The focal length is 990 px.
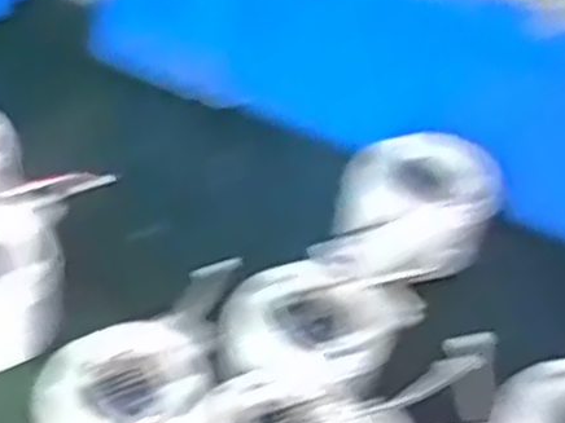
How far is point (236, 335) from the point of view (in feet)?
1.34

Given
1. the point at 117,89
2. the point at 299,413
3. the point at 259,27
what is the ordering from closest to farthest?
the point at 299,413, the point at 259,27, the point at 117,89

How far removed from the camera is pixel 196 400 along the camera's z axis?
384 millimetres

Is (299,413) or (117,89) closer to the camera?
(299,413)

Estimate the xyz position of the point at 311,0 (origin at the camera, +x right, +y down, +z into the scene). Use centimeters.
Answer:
(1.4, -10.9, 52.1)

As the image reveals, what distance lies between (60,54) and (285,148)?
6.81 inches

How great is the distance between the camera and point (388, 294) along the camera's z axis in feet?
1.44

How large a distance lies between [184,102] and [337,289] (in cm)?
21.1

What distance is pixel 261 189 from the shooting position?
57.7 cm

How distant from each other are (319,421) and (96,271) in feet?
0.98

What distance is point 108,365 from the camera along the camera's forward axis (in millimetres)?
384

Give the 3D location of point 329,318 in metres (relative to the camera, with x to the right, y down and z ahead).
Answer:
(0.019, 0.045, 0.419)

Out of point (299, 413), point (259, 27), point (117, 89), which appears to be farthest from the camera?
point (117, 89)

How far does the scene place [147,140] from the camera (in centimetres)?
61.4

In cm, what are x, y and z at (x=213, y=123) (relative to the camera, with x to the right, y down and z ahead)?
(-4.2, -5.2, 58.8)

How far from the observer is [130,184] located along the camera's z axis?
626mm

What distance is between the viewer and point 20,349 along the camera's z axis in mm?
424

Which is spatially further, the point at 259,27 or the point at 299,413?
the point at 259,27

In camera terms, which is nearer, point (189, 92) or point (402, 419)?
point (402, 419)

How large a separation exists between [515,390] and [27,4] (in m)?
0.40

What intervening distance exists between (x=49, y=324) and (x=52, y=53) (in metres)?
0.26

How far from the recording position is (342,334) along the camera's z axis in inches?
16.32

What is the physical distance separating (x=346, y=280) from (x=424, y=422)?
0.07m
